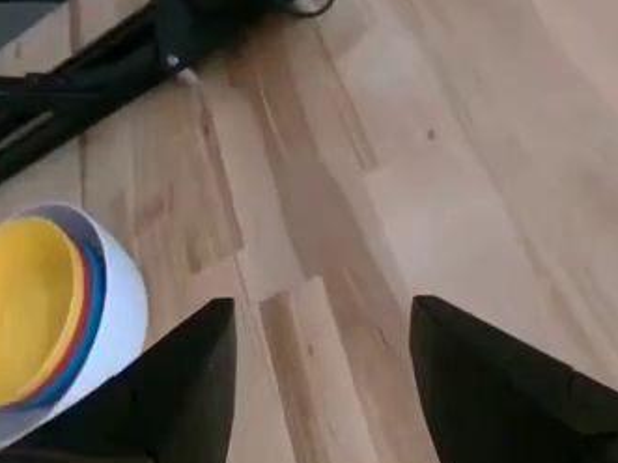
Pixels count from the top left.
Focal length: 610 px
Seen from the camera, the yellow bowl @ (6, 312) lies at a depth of 38.6 centimetres.
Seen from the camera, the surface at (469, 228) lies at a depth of 33.2 centimetres.
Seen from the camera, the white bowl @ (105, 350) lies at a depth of 35.0 centimetres.
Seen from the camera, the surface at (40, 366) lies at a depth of 35.3 centimetres.
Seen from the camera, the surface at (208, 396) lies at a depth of 7.8 centimetres.
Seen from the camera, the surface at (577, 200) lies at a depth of 31.2 centimetres.
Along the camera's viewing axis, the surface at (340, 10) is 43.7 centimetres out.
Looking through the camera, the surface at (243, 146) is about 42.9 centimetres away.
